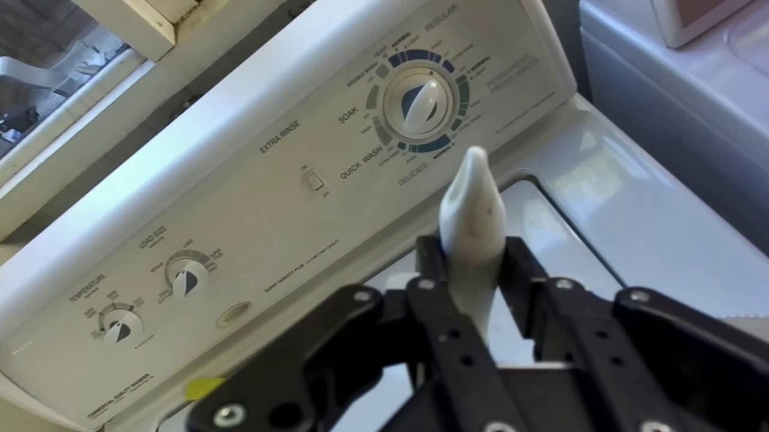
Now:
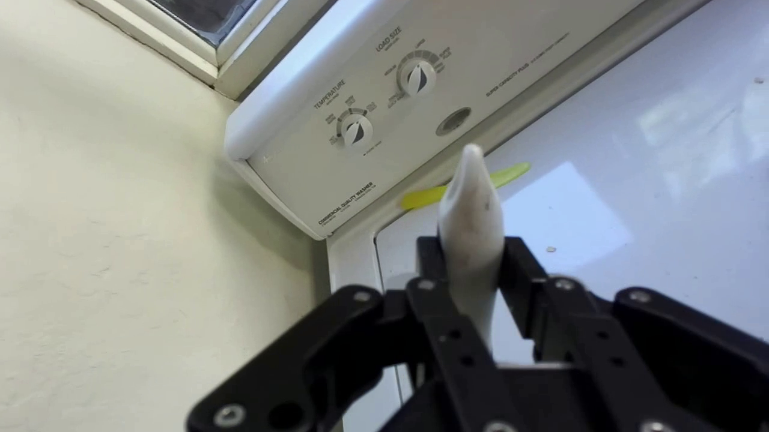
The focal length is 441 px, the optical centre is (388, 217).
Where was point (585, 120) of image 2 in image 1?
hidden
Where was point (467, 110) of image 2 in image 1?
[247, 304]
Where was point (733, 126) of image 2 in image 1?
hidden
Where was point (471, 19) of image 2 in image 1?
[241, 224]
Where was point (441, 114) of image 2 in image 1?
[219, 308]
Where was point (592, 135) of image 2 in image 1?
hidden
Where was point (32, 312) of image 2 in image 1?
out of view
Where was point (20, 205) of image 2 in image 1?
out of view
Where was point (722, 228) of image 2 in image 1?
out of view
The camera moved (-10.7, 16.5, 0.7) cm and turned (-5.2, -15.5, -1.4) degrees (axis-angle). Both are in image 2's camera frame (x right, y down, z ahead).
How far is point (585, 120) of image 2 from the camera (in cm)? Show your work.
Same point in image 1: hidden, so can't triangulate
Depth by eye ≈ 42.9 cm
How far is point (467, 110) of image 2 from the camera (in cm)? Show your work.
Same point in image 1: (247, 304)
Lens distortion: small
With the camera's turn undone = (247, 304) rotated by (5.2, 15.5, 1.4) degrees = (370, 258)
Shift in y = 258 - 110 = 148 px
Pixels from centre = 258 - 217 = 41 px
Depth = (focal length * move down - pixels from centre * move ahead) / shift = (441 * 16.5 - 41 * 0.7) / 148 = (7276.5 - 28.7) / 148 = 7247.8 / 148 = 49.0 cm
